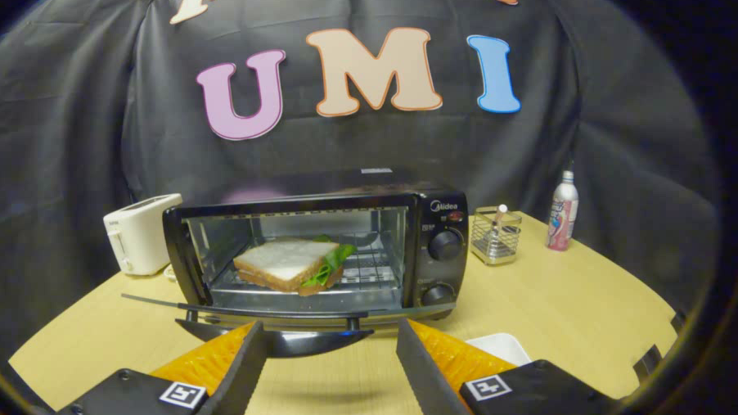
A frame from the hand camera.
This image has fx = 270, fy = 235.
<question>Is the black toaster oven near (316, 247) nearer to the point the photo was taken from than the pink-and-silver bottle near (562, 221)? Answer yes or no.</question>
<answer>yes</answer>
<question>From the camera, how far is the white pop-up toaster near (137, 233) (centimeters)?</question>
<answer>around 40.4 cm</answer>
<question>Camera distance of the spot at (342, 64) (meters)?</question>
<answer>around 0.652 m</answer>
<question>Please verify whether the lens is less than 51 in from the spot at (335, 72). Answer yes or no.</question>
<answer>yes</answer>
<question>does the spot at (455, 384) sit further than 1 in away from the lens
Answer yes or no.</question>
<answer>yes</answer>
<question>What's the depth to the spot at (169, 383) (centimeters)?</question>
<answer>around 5.1 cm</answer>
